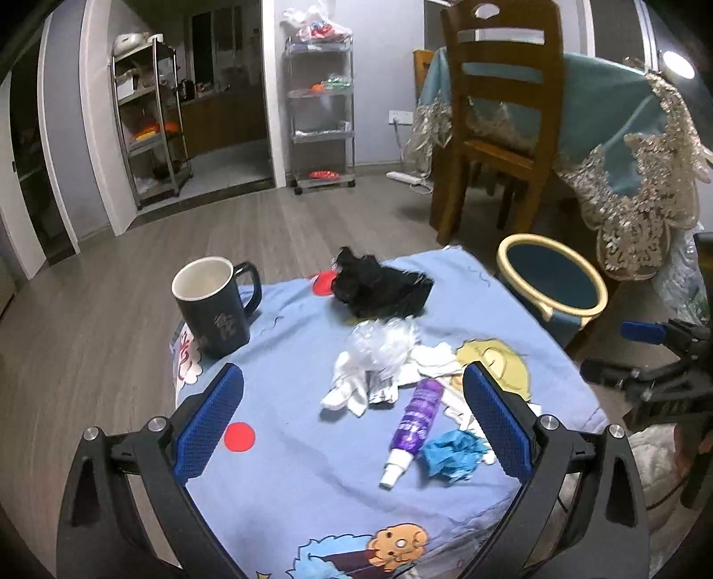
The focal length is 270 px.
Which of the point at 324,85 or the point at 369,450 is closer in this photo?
the point at 369,450

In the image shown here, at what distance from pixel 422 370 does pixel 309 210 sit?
107.7cm

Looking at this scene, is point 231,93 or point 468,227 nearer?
point 468,227

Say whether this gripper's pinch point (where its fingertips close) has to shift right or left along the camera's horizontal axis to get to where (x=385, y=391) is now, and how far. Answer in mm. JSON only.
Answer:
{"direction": "right", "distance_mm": 36}

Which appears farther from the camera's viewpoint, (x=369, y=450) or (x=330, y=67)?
(x=330, y=67)

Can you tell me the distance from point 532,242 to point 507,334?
1.001 feet

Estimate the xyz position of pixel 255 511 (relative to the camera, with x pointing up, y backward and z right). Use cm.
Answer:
(-21.1, -18.8, -9.4)

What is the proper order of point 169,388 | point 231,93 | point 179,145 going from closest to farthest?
1. point 169,388
2. point 179,145
3. point 231,93

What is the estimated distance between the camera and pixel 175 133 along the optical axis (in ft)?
4.88

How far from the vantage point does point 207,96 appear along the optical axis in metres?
2.21

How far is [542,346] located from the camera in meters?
0.33

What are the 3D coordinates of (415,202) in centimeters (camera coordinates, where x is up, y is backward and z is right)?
(44.4, -130.0, 31.0)

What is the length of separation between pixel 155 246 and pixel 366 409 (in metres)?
1.31

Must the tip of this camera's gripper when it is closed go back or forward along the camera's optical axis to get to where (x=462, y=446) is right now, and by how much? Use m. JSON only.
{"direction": "forward", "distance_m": 0.086}

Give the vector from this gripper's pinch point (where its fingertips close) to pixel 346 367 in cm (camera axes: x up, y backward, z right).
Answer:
(-4.9, -16.7, -0.8)

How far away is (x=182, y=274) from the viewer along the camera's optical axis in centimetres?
29.3

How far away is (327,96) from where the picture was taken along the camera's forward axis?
4.068 feet

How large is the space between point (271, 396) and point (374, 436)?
0.13 metres

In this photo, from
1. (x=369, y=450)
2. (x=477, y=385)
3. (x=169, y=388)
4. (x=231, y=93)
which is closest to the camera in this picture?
(x=477, y=385)

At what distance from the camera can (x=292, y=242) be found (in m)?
1.02

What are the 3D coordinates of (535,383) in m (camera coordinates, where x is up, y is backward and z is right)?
(-0.122, -0.291, 0.242)

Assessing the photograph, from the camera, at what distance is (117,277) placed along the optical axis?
900 millimetres

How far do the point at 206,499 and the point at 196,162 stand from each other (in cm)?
330.2

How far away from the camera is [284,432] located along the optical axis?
26.2cm

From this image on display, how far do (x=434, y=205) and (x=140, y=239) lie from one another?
150.6 cm

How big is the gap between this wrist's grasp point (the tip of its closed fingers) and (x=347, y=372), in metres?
0.17

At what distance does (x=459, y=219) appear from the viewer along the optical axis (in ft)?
3.34
